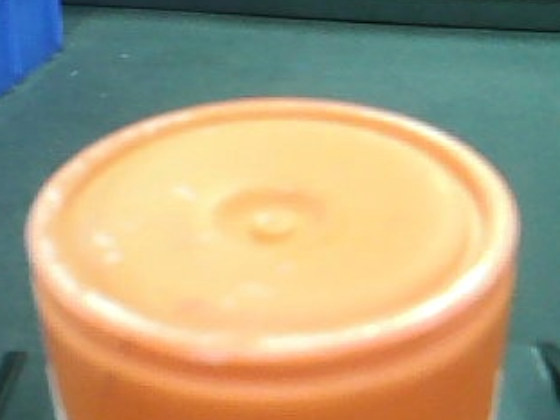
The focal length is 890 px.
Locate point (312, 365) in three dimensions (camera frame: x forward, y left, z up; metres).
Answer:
(0.070, -0.003, -0.012)

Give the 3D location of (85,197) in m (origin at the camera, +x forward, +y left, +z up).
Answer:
(0.087, 0.019, 0.001)

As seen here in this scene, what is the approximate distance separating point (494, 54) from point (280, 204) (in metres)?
0.923

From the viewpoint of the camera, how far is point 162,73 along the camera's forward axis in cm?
93.0

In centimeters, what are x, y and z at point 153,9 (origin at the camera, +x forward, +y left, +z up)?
(112.1, 16.0, 25.5)

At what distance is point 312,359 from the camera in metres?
0.070

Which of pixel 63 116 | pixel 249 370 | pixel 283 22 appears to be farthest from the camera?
pixel 283 22

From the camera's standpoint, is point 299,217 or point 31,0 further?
point 31,0

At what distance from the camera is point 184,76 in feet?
3.017

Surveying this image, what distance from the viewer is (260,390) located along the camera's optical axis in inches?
2.75

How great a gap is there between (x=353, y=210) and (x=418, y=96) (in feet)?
2.623

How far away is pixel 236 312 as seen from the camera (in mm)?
73

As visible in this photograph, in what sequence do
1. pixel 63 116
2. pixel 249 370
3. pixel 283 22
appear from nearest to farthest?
pixel 249 370 < pixel 63 116 < pixel 283 22

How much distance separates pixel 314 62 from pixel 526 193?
340mm

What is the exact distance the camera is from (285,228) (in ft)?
0.271

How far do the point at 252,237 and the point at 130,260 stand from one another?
11 mm

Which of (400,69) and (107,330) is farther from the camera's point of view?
(400,69)

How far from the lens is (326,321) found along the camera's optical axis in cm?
7.2

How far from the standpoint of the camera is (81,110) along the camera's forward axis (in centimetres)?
84.0

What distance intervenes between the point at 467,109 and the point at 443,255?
0.783 m

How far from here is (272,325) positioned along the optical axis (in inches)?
2.82

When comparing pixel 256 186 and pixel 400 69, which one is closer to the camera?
pixel 256 186

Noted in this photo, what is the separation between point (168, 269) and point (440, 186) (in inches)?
1.12
